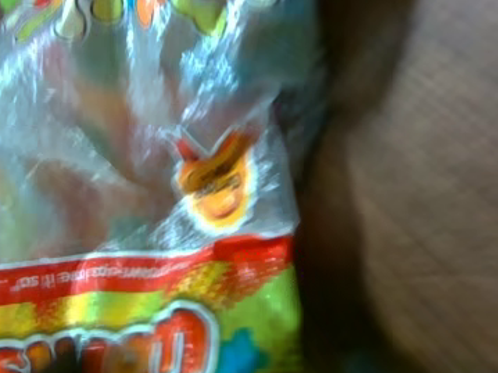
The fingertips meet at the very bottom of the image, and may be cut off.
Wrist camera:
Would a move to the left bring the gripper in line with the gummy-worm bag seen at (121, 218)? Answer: Yes.
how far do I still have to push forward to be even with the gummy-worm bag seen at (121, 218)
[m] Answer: Approximately 0.023 m.
